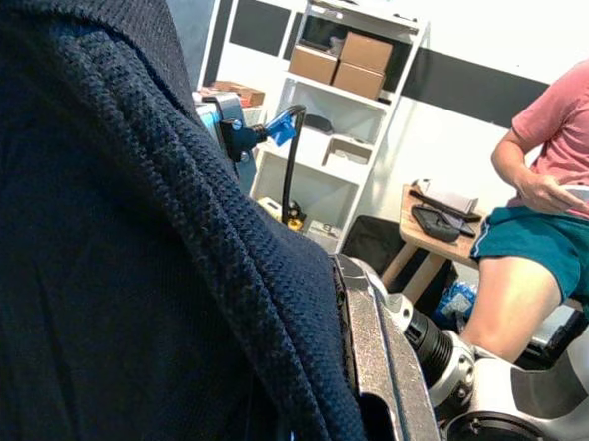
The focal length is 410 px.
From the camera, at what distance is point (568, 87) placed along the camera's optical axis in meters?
1.04

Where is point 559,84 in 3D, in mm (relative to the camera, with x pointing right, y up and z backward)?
(683, 352, -1062)

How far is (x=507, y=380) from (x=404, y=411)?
0.32m

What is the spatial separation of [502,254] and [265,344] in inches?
41.83

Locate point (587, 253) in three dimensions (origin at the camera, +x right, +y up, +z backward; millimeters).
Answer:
(700, -79, -983)

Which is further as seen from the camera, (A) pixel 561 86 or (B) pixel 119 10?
(A) pixel 561 86

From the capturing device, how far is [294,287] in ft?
0.21

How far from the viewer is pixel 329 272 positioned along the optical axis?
3.29 inches

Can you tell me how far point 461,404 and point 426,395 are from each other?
12.16 inches

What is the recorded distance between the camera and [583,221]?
100.5cm

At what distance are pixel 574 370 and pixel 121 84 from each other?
13.46 inches

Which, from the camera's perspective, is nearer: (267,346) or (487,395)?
(267,346)

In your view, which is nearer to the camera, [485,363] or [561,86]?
[485,363]

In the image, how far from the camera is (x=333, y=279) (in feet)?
0.27

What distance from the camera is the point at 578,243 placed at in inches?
38.93

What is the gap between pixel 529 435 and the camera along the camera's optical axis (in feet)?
0.97

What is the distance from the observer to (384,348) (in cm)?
7.1
